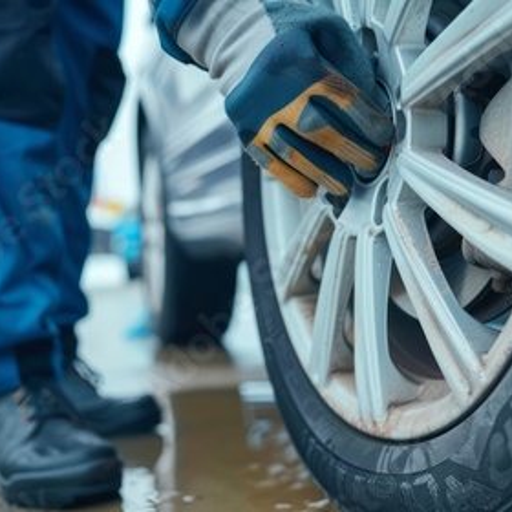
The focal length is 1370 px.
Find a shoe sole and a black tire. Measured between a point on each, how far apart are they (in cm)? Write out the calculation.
Shoe sole: pixel (57, 483), depth ≈ 200.5 cm
Black tire: pixel (181, 273), depth ≈ 326.1 cm
Offset in the image plane ≈ 30.8 cm
Depth offset = 326.1 - 200.5 = 125.6 cm
Distance = √(offset in the image plane² + depth offset²) = √(30.8² + 125.6²) = 129.3 cm
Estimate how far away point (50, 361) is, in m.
2.20
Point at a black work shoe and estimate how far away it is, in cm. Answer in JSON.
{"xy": [105, 406], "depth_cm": 240.3}
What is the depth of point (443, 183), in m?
1.68
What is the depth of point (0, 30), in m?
2.15
